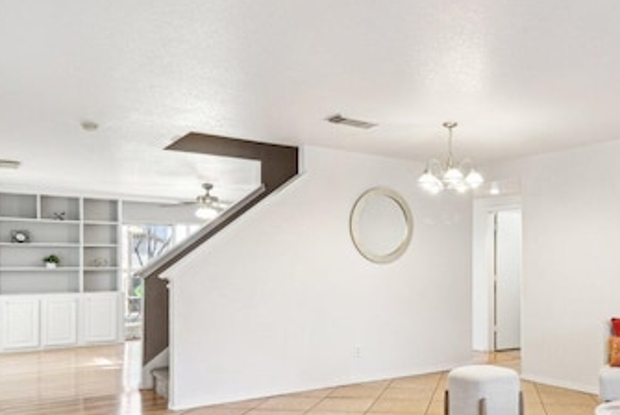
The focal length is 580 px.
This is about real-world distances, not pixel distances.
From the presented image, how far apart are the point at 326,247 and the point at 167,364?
208cm

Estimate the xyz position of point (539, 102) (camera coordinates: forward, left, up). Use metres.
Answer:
(4.12, -1.68, 0.77)

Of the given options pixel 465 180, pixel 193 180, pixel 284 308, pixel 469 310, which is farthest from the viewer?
pixel 193 180

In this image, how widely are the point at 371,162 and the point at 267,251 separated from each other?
152 centimetres

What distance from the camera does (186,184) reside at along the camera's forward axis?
8.98 metres

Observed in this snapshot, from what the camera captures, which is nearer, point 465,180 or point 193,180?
point 465,180

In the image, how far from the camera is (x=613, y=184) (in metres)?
5.12

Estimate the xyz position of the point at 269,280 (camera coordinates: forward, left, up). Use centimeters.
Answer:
(572, 37, -72)

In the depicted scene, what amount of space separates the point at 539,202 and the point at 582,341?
153 centimetres

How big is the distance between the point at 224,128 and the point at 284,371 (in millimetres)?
2338

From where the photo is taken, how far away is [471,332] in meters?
6.82

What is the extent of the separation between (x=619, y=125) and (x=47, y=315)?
328 inches

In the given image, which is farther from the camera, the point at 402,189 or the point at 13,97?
the point at 402,189

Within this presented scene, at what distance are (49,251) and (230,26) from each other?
7749 mm

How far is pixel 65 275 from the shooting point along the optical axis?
32.6 ft

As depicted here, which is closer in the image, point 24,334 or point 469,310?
point 469,310

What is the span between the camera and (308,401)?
5283 mm

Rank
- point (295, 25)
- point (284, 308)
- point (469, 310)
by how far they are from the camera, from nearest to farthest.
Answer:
1. point (295, 25)
2. point (284, 308)
3. point (469, 310)

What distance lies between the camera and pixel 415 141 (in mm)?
5561

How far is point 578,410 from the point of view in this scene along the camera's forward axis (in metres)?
4.50

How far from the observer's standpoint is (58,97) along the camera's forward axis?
4724mm

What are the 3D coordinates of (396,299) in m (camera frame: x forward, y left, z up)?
(6.38, -0.98, -1.03)

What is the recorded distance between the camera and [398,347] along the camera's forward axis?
633cm
